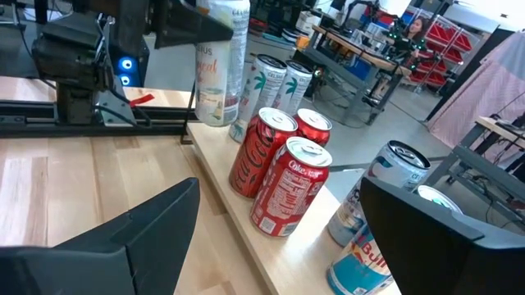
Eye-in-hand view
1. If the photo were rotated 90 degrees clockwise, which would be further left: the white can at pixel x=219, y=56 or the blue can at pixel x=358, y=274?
The blue can
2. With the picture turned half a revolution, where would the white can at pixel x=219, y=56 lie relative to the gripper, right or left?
Right
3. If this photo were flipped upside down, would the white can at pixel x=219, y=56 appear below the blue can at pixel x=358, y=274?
Yes
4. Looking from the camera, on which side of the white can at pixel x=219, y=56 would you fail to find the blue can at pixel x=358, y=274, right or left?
Left
